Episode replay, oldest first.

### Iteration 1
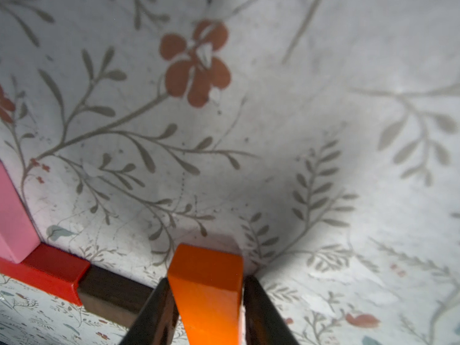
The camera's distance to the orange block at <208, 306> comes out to 0.09 meters.
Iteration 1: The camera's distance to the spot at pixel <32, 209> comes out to 0.10 meters.

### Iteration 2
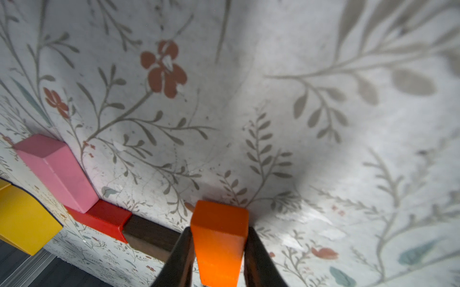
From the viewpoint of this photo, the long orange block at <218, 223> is 0.08 meters away.
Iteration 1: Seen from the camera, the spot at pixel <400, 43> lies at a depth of 0.04 meters.
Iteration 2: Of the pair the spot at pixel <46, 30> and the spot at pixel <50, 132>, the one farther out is the spot at pixel <50, 132>.

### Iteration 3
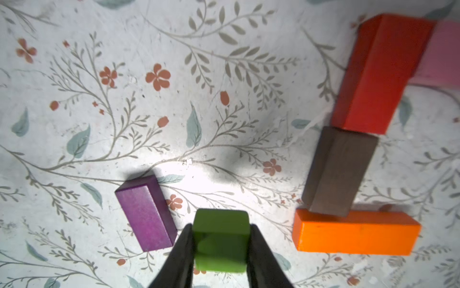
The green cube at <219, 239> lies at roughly 0.08 meters from the camera.
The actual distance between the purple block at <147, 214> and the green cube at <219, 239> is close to 0.08 meters.
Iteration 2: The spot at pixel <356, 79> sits 0.04 meters from the camera.
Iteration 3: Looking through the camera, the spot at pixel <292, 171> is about 0.13 meters away.
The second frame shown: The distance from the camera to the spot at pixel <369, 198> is 0.06 meters.
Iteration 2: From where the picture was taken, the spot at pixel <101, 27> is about 0.06 meters away.
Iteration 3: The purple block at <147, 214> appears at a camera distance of 0.13 meters.
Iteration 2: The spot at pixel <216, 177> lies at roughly 0.08 meters from the camera.
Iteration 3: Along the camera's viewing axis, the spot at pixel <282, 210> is 0.14 meters out.
